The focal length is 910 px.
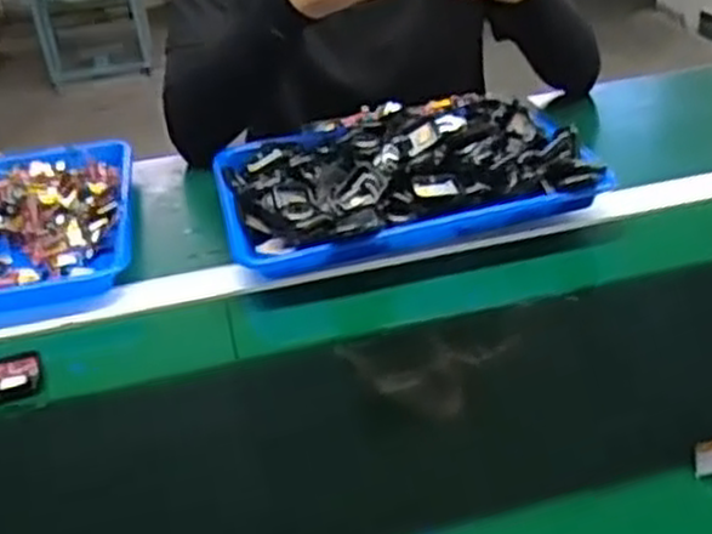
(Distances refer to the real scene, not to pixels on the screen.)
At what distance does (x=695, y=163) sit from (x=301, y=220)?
3.276ft

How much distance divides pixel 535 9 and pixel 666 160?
62.9 cm

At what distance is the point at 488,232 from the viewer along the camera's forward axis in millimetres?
760

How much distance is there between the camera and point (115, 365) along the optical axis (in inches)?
27.00

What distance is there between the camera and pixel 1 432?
0.925 m

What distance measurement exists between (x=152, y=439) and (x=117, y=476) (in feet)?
0.169

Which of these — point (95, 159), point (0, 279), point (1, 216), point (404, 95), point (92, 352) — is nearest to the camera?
point (92, 352)

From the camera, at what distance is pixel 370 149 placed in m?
0.811

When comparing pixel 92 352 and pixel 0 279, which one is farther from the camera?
pixel 0 279

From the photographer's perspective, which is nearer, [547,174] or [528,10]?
[547,174]

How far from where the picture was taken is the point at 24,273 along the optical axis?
0.765 metres

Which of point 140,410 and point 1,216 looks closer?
point 1,216

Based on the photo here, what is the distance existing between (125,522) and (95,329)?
1.147 feet

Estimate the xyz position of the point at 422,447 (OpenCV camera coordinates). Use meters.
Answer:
(0.085, 0.230, 1.162)

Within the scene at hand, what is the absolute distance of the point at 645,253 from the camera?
2.600 feet

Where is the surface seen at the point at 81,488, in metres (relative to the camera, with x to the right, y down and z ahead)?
(-0.281, 0.227, 0.951)

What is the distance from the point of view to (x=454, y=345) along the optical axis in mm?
979

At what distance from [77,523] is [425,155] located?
0.524 metres

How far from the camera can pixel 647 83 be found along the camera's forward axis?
1.504 m

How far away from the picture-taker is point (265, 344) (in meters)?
0.710

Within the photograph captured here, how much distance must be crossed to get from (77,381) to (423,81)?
0.562 metres

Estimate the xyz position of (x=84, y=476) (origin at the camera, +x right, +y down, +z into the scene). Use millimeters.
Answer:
(-279, 215, 952)

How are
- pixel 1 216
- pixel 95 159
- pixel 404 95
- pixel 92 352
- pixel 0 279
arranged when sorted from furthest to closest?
pixel 404 95, pixel 95 159, pixel 1 216, pixel 0 279, pixel 92 352
